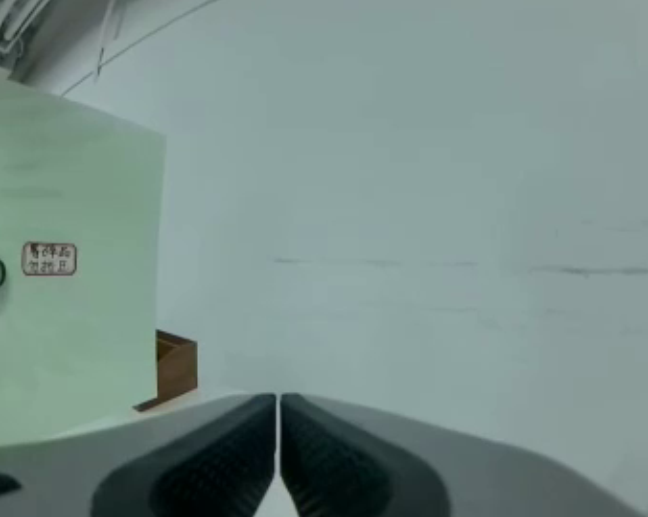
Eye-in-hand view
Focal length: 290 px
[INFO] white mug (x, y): can't see any white mug
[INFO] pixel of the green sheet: (35,337)
